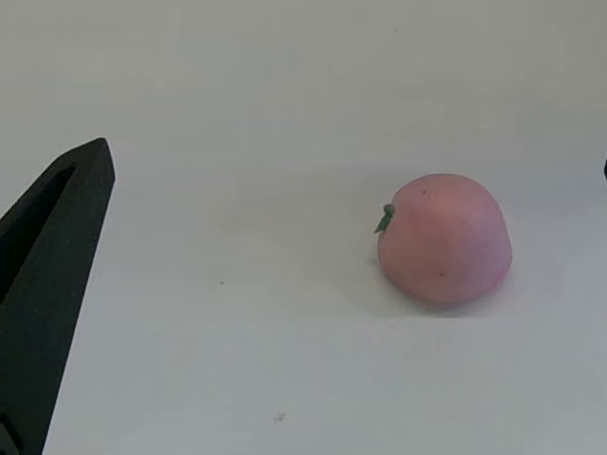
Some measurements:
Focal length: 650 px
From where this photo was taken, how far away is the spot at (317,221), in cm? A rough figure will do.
33
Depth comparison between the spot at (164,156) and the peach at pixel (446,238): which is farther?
spot at (164,156)
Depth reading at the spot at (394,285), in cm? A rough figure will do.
30
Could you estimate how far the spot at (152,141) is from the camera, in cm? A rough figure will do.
38
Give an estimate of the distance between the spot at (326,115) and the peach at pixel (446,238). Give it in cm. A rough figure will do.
15
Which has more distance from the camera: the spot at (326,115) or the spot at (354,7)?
spot at (354,7)
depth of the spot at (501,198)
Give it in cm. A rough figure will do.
34
